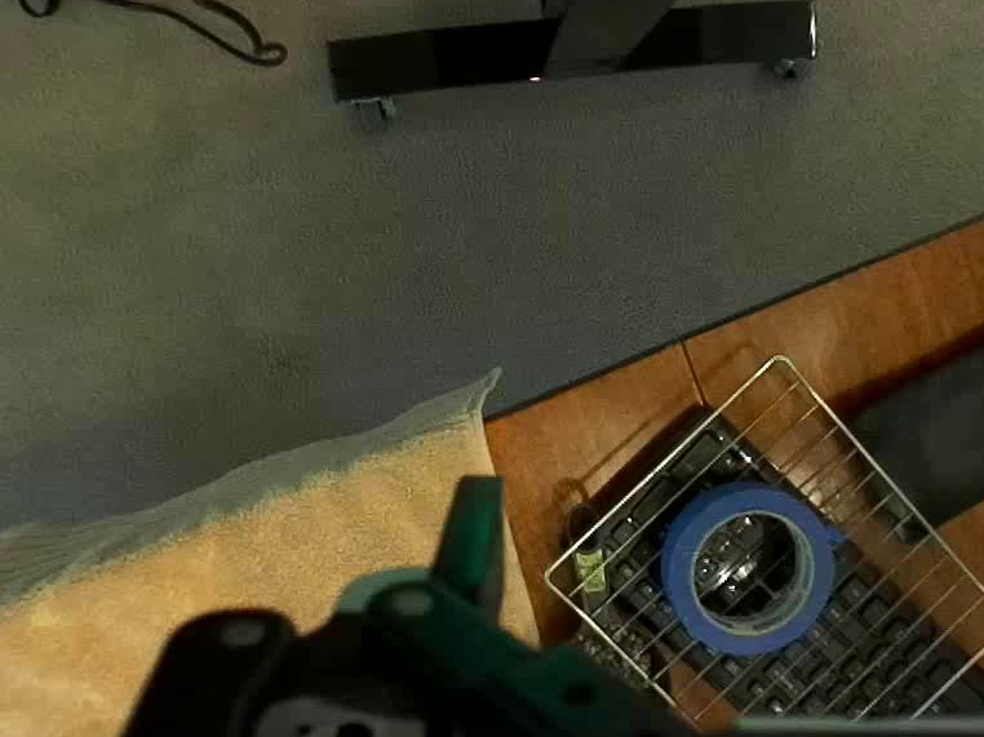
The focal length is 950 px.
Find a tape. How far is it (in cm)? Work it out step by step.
Pixel: (759, 633)
Endpoints: (665, 539), (827, 598)
Apparent size = √((827 - 665)² + (598 - 539)²) = 172 px
True size ≈ 10.9 cm
Depth = focal length · true size / apparent size = 950 · 10.9 / 172 = 60.2 cm
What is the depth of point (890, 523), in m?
0.640
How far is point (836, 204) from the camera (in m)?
1.415
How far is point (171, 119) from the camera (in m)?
1.313
